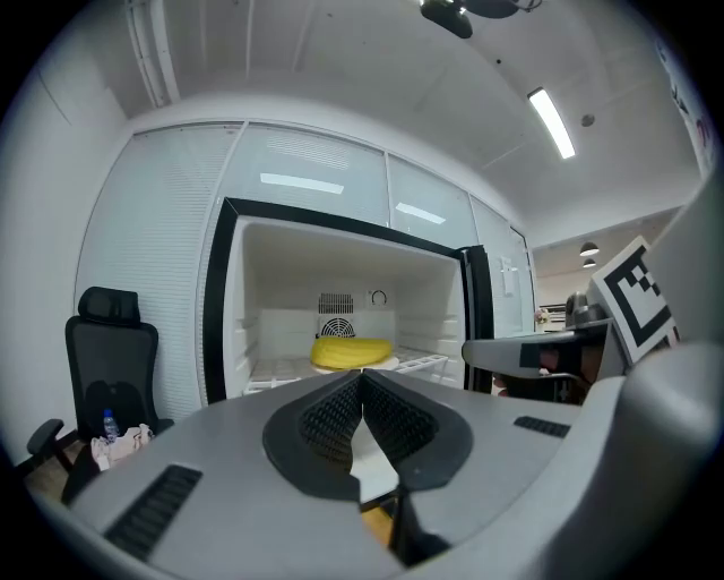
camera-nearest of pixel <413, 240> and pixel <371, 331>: Pixel <413, 240>.
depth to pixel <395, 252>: 9.9 inches.
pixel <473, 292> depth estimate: 11.2 inches.
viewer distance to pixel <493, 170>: 77.7 inches.
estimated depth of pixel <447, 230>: 50.9 inches.
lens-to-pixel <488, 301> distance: 10.8 inches.
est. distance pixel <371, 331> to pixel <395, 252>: 9.4 inches.
